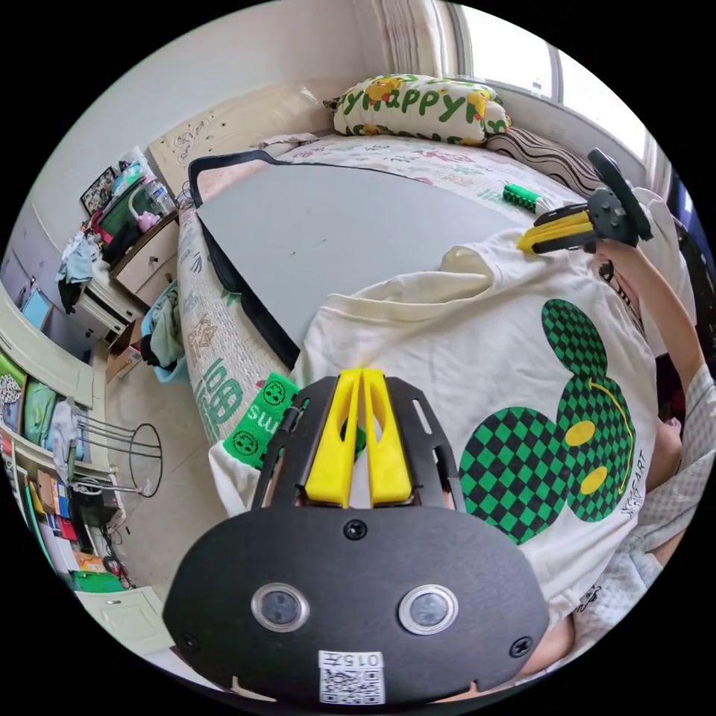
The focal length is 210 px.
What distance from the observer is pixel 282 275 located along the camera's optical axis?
241 millimetres

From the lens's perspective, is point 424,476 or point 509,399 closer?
point 424,476

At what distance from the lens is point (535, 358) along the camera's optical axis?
0.157 metres

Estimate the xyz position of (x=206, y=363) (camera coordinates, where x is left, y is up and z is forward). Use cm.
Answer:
(20.1, 0.2, 23.1)

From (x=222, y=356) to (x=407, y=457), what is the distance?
0.810ft

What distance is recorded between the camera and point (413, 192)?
1.008ft

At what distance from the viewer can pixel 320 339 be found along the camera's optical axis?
0.183 m

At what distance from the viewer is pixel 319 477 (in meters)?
0.065

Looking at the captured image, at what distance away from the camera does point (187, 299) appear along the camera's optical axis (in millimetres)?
312

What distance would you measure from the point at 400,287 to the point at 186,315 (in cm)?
36.7

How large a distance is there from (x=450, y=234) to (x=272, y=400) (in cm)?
29.1

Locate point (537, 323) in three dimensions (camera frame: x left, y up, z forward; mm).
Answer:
(-185, 43, 169)

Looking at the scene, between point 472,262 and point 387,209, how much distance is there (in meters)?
0.186

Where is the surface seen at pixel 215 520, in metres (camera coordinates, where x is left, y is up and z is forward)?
(0.503, -0.538, 0.499)

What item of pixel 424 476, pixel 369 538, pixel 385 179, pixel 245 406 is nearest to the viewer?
pixel 369 538

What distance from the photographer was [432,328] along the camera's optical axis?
18.1 cm

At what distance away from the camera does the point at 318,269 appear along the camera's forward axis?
234mm

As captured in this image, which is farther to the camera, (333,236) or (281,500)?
(333,236)

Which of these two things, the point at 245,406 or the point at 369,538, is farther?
the point at 245,406

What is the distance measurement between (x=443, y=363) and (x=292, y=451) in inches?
5.37

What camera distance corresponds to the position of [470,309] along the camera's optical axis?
0.181 metres

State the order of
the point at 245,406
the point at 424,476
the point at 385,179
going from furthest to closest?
the point at 385,179
the point at 245,406
the point at 424,476

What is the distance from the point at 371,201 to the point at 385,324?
0.900 feet
